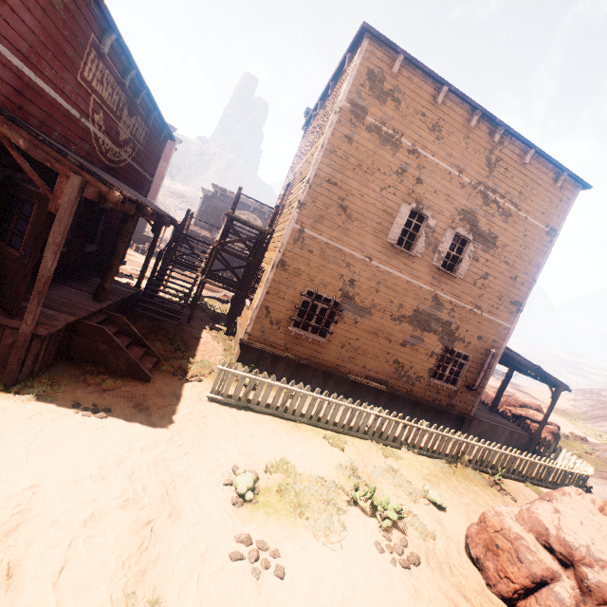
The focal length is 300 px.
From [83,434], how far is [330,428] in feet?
18.4

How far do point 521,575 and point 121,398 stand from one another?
742 centimetres

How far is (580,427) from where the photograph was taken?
117 feet

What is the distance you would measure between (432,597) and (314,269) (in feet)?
26.0

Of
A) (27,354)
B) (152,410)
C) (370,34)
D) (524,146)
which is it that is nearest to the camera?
(27,354)

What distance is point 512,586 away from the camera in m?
4.75

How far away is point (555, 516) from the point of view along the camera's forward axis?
5176mm

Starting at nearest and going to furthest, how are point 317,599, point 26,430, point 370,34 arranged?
point 317,599 → point 26,430 → point 370,34

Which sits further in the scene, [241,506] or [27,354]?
[27,354]

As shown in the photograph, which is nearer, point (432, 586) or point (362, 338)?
point (432, 586)

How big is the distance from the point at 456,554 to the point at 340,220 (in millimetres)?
8682

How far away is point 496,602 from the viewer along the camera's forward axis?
4.82 metres

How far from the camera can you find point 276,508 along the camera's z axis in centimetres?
478

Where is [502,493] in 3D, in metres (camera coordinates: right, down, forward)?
(5.74, 5.49, 8.77)

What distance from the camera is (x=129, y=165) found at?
10805 millimetres

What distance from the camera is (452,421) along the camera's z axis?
12.6 metres

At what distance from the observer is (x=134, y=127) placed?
10.1 metres

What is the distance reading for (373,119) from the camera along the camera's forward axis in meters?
9.63

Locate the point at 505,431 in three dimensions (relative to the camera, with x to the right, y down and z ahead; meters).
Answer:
(8.84, 5.57, 13.24)

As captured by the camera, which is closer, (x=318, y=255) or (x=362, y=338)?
(x=318, y=255)

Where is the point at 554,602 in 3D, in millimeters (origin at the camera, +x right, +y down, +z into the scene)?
(3600, 4294, 4355)

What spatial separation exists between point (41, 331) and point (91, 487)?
292 centimetres

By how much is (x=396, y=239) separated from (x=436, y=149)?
330cm
